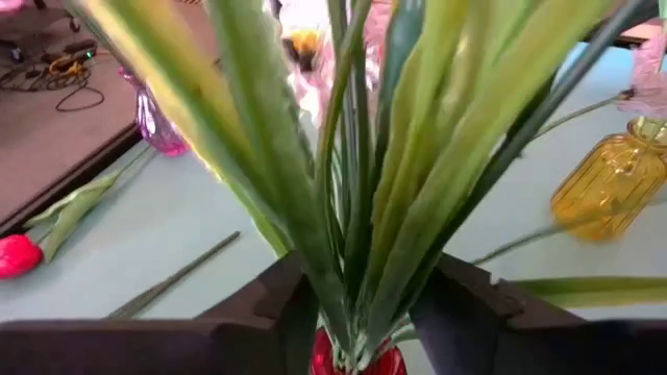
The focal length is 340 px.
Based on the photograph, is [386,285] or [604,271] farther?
[604,271]

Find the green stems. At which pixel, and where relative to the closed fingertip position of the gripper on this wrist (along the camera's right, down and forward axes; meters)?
(359,208), offset (-0.005, -0.015, -0.027)

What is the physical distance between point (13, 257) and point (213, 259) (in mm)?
178

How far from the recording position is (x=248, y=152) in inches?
2.73

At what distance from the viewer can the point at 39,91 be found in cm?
212.7

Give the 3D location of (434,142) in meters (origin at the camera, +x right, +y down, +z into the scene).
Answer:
(0.021, -0.010, 0.071)

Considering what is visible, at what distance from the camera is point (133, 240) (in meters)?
0.339

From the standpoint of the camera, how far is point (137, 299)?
0.296 metres

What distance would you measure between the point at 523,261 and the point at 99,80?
2.650 metres

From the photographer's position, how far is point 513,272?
11.77 inches

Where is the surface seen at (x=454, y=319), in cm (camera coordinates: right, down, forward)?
(2.6, 2.8, 7.4)

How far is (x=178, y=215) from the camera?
0.358 metres

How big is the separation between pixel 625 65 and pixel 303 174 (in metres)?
0.630

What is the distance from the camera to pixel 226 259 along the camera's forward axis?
12.59 inches

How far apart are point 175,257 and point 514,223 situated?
0.333m

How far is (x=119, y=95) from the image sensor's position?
81.07 inches

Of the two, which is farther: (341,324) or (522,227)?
(522,227)

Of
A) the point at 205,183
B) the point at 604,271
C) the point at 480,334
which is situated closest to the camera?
the point at 480,334
